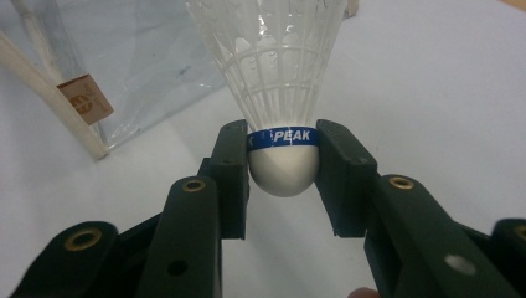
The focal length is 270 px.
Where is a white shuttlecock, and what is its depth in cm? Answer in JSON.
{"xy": [282, 93], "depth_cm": 9.8}
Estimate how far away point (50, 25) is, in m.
0.27
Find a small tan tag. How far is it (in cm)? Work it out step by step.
Pixel: (86, 98)
Endpoints: (73, 107), (99, 89)
Size in the image = sqrt((99 - 73)**2 + (107 - 89)**2) = 32 px
Actual size ~ 1.7 cm
Depth = focal length * actual size / size in the image = 270 * 1.7 / 32 = 14.3 cm
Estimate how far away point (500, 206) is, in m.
0.15
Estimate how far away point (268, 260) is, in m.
0.15
